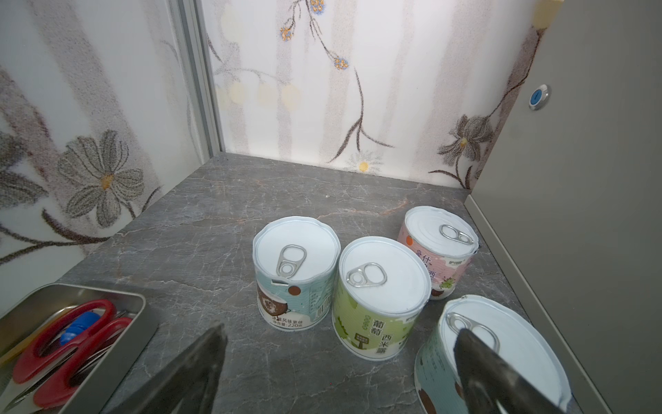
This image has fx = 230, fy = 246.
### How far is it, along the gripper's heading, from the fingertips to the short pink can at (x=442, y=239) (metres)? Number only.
0.128

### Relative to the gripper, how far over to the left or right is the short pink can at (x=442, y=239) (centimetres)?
right 10.5

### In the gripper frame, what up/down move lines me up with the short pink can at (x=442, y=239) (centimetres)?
down 4.4

